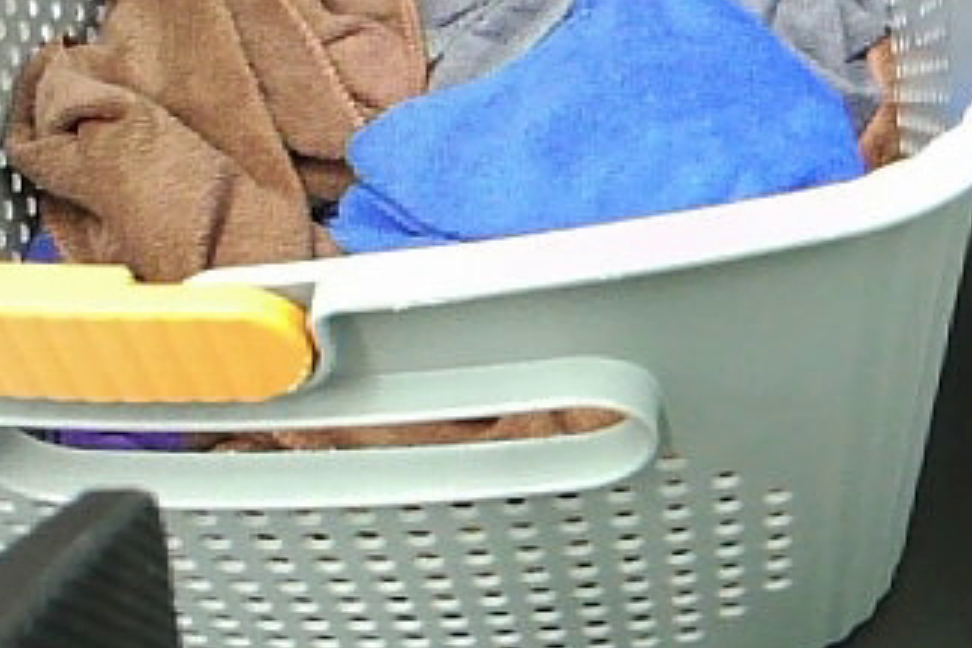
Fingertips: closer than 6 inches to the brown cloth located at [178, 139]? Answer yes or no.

No

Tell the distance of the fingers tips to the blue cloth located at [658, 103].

11.7 inches

